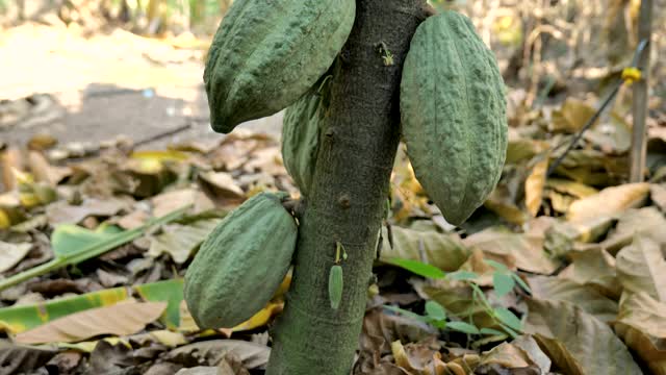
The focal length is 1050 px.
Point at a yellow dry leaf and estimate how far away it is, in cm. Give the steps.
Location: (609, 201)
Edges: (567, 215), (648, 190)
Size in pixels = √((648 - 567)² + (215 - 190)²) = 85 px
True size ≈ 11.9 cm
Distance from the camera = focal length × true size / size in pixels = 1050 × 11.9 / 85 = 147.0 cm
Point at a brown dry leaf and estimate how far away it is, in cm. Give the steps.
Location: (96, 323)
Edges: (15, 340), (165, 308)
Size in pixels = √((165 - 15)² + (340 - 308)²) = 153 px
True size ≈ 16.8 cm
Distance from the camera = focal length × true size / size in pixels = 1050 × 16.8 / 153 = 115.3 cm
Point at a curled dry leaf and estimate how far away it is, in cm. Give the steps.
Location: (514, 249)
Edges: (472, 234), (557, 264)
Size in pixels = √((557 - 472)² + (264 - 234)²) = 90 px
True size ≈ 11.4 cm
Distance from the camera = focal length × true size / size in pixels = 1050 × 11.4 / 90 = 133.0 cm
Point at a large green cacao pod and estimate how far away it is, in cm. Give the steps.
Location: (453, 115)
Edges: (444, 13), (461, 221)
Size in pixels = √((461 - 444)² + (221 - 13)²) = 209 px
True size ≈ 17.5 cm
Distance from the camera = focal length × true size / size in pixels = 1050 × 17.5 / 209 = 87.9 cm
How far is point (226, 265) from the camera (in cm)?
93.2
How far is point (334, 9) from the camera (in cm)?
85.8
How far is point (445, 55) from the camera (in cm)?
87.8
